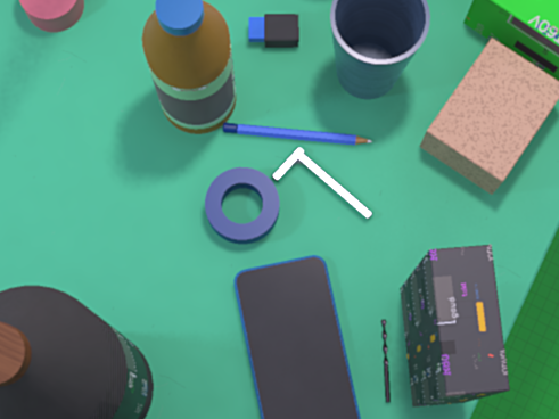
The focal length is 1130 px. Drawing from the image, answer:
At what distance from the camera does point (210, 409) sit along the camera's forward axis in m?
0.841

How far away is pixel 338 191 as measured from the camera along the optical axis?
869 mm

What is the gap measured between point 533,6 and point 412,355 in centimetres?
27.5

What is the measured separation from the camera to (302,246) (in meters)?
0.867

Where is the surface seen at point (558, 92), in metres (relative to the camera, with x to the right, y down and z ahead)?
(0.211, -0.088, 0.848)

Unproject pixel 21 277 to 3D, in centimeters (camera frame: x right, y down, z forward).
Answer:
(-19.6, 5.1, 86.1)

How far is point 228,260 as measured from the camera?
86.5 cm

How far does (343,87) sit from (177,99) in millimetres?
152

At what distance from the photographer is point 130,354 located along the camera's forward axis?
72.9cm

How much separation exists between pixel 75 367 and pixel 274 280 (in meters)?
0.283

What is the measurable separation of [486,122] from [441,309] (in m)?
0.208

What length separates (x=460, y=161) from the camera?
85.2cm

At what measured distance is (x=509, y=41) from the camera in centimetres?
88.1

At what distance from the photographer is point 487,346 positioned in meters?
0.682
